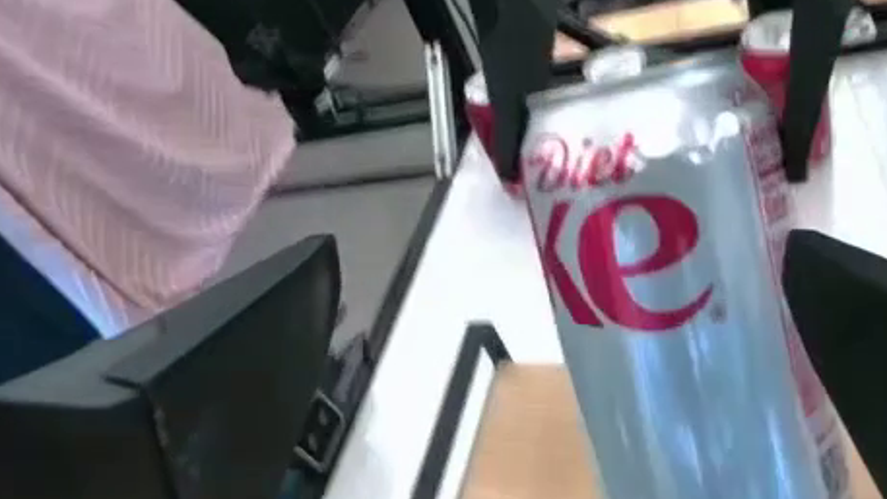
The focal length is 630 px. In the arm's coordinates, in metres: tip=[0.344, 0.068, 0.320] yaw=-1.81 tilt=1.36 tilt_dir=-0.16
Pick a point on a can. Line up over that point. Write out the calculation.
Can: at (676, 278)
Spot straight below the gripper: (647, 456)
Error right in the picture ≈ 0.016 m
Error up in the picture ≈ 0.017 m
Picture right, in the arm's axes = (cos(yaw), sin(yaw)) = (cos(-1.81), sin(-1.81)) = (-0.237, -0.972)
Picture up, in the arm's axes = (-sin(yaw), cos(yaw)) = (0.972, -0.237)
Move = error right × picture right + error up × picture up = 0.016 × (-0.237, -0.972) + 0.017 × (0.972, -0.237) = (0.013, -0.020) m
Goal = tip + move = (0.344, 0.068) + (0.013, -0.020) = (0.357, 0.048) m
Length of the move = √(0.013² + (-0.020)²) = 0.024 m
Lined up before moving (within 0.02 m)? 0.024 ≥ 0.02, so no
